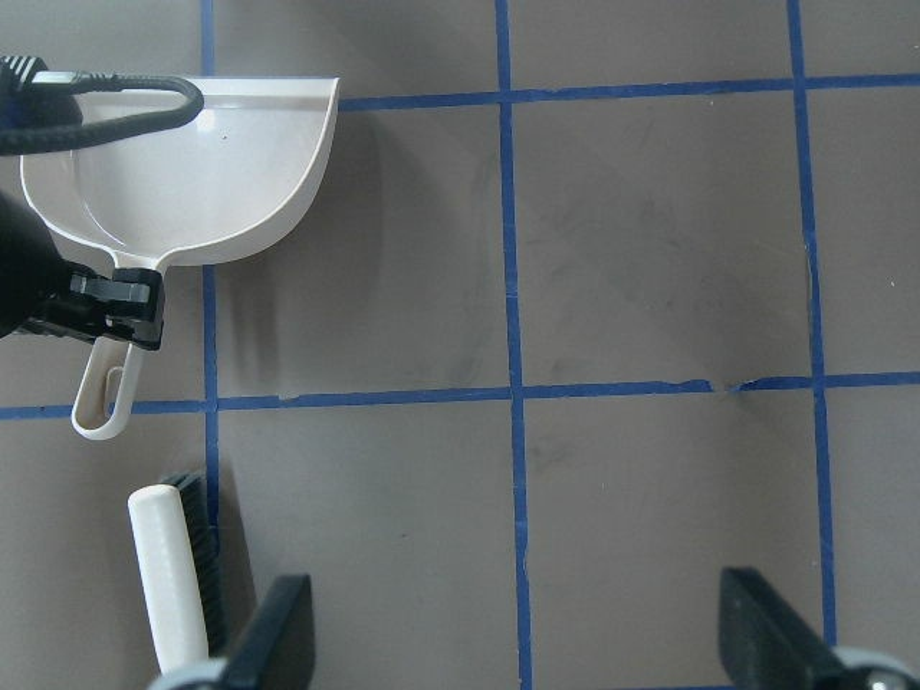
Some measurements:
Give the sideways, vertical and forward/back distances from the fingertips to the handle at pixel <112, 367>. I need it in mm.
=> left 237, up 19, forward 269
